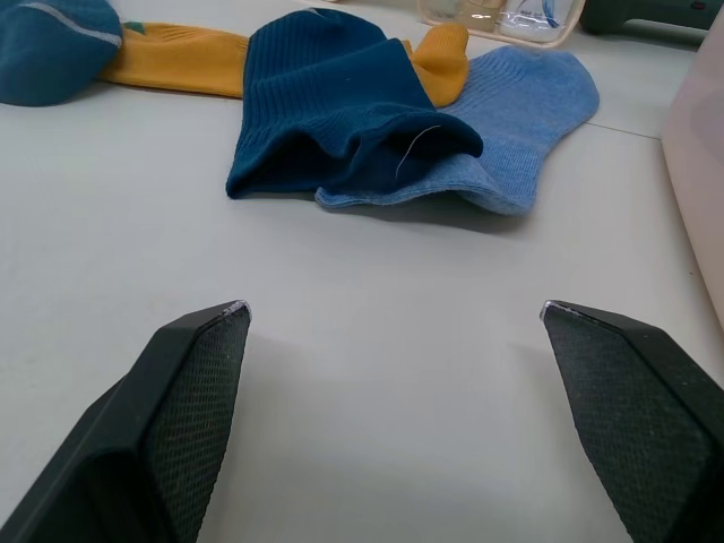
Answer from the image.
the navy sock near (341, 113) depth value	0.150 m
depth at the surface at (41, 379)	0.100 m
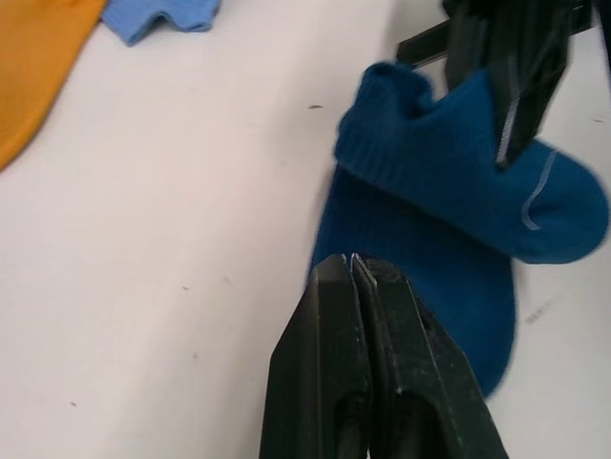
the navy sock near (445, 217) depth value	0.131 m
depth at the surface at (268, 217)	0.188 m
